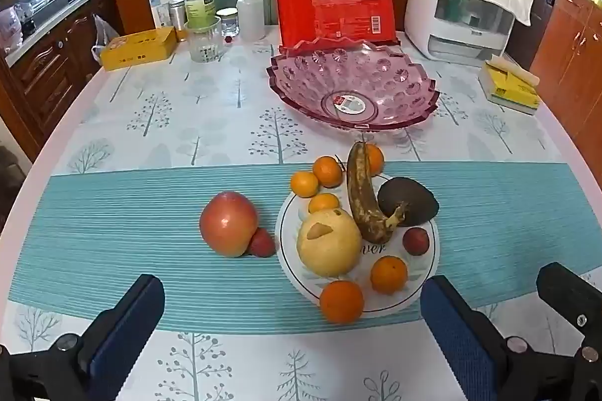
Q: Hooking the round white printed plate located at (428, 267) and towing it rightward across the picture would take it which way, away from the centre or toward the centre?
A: away from the centre
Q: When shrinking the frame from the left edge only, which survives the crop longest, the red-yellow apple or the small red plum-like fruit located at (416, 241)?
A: the small red plum-like fruit
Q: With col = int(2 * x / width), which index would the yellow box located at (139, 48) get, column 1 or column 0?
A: column 0
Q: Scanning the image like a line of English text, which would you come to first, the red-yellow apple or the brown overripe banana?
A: the red-yellow apple
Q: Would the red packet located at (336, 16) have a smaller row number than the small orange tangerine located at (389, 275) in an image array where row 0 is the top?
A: yes
